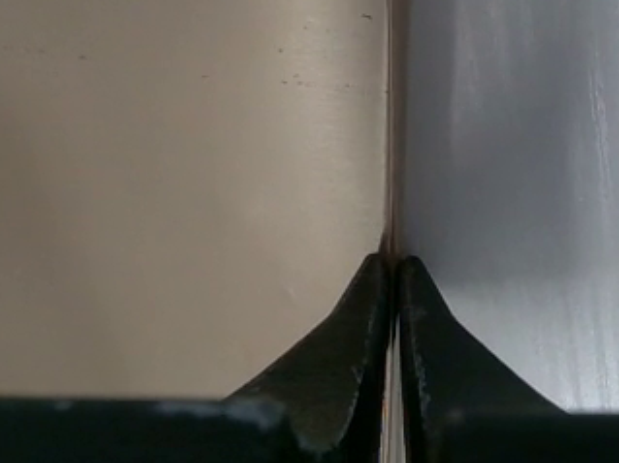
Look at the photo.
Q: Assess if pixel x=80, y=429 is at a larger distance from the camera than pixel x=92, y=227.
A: nope
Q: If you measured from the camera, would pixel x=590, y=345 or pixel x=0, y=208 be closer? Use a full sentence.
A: From the camera's viewpoint, the closer of pixel x=590, y=345 and pixel x=0, y=208 is pixel x=590, y=345.
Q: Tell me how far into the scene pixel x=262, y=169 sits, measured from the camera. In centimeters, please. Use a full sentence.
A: Looking through the camera, pixel x=262, y=169 is about 14.8 cm away.
